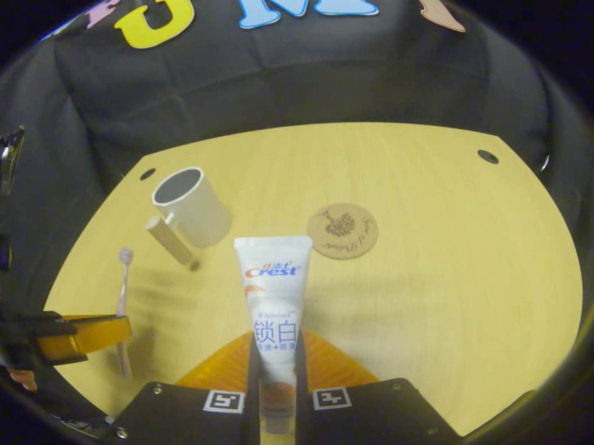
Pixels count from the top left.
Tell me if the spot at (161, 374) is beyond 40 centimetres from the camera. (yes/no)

No

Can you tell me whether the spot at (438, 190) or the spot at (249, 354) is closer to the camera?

The spot at (249, 354)

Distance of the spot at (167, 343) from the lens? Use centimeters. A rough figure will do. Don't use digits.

Twenty centimetres

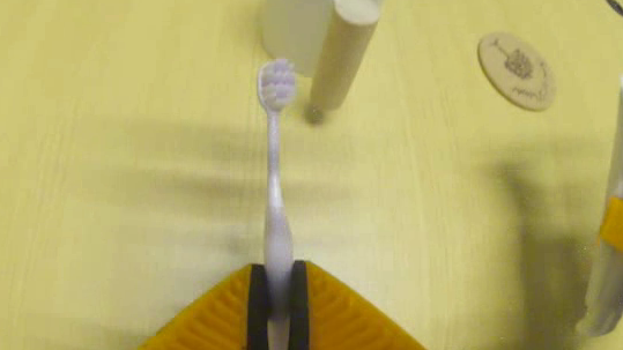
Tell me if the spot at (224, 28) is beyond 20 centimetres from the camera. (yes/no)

Yes

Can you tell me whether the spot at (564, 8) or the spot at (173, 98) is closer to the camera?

The spot at (173, 98)

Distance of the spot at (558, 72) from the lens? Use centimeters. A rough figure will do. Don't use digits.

Thirty-three centimetres

